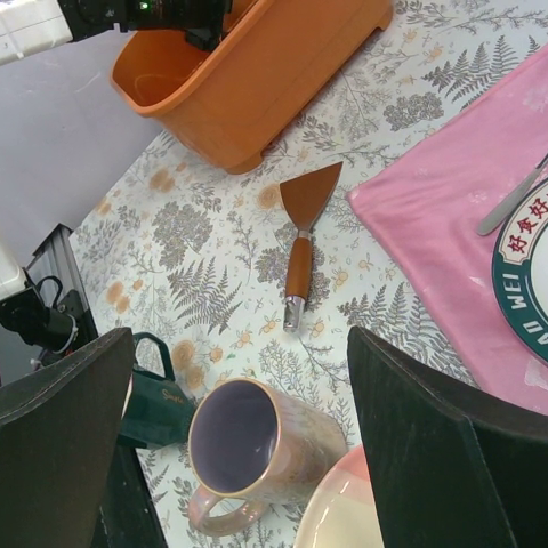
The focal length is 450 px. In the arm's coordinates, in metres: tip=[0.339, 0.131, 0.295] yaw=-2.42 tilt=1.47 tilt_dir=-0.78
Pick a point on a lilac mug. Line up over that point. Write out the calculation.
Lilac mug: pixel (264, 448)
Spot straight below the gripper: (448, 468)
Gap right in the picture ≈ -0.143 m
Gap up in the picture ≈ 0.026 m
Picture right, in the arm's axes = (cos(yaw), sin(yaw)) = (cos(-2.42), sin(-2.42)) = (-0.751, -0.661)
Picture up, in the arm's axes = (-sin(yaw), cos(yaw)) = (0.661, -0.751)
Move = gap right × picture right + gap up × picture up = -0.143 × (-0.751, -0.661) + 0.026 × (0.661, -0.751) = (0.125, 0.075) m
Goal = tip + move = (0.339, 0.131) + (0.125, 0.075) = (0.464, 0.206) m
Distance to move = √(0.125² + 0.075²) = 0.146 m
Lined up before moving (within 0.02 m)? 0.146 ≥ 0.02, so no
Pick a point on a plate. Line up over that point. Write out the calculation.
Plate: pixel (340, 516)
Spot straight below the gripper: (448, 468)
Gap right in the picture ≈ -0.064 m
Gap up in the picture ≈ -0.035 m
Picture right, in the arm's axes = (cos(yaw), sin(yaw)) = (cos(-2.42), sin(-2.42)) = (-0.751, -0.661)
Picture up, in the arm's axes = (-sin(yaw), cos(yaw)) = (0.661, -0.751)
Move = gap right × picture right + gap up × picture up = -0.064 × (-0.751, -0.661) + (-0.035) × (0.661, -0.751) = (0.025, 0.069) m
Goal = tip + move = (0.339, 0.131) + (0.025, 0.069) = (0.364, 0.200) m
Distance to move = √(0.025² + 0.069²) = 0.073 m
Lined up before moving (within 0.02 m)? 0.073 ≥ 0.02, so no
